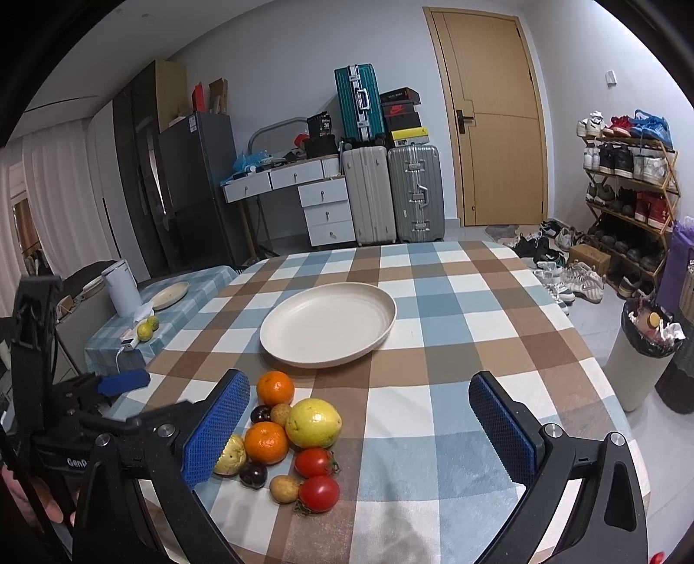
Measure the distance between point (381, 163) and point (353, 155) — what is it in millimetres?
254

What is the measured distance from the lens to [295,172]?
2.074 meters

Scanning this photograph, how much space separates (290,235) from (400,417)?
2820 millimetres

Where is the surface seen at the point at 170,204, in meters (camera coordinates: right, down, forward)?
(-1.860, -0.945, 2.015)

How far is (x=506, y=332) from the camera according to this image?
32.7 centimetres

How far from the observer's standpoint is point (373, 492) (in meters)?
0.181

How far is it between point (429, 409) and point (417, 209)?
2.248 metres

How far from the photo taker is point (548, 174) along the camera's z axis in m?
2.449

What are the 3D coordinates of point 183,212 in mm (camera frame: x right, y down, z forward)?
(-1685, -840, 2050)

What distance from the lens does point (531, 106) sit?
2.061 m

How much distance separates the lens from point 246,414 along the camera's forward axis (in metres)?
0.271

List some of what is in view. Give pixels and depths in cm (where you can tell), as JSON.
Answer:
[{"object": "green-yellow fruit", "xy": [230, 455], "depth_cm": 19.2}, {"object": "shoe rack", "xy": [629, 186]}, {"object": "yellow lemon", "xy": [313, 423], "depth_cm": 20.7}, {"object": "bin", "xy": [642, 351]}, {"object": "white kettle", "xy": [122, 288]}, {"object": "side table", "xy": [182, 303], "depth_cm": 82.2}]

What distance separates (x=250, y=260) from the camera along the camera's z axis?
2.512 m

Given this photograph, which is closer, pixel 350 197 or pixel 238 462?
pixel 238 462

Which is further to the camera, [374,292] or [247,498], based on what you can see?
[374,292]

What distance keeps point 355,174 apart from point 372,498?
2323mm

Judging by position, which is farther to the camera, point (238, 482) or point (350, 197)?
point (350, 197)

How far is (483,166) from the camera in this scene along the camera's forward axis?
2564 millimetres
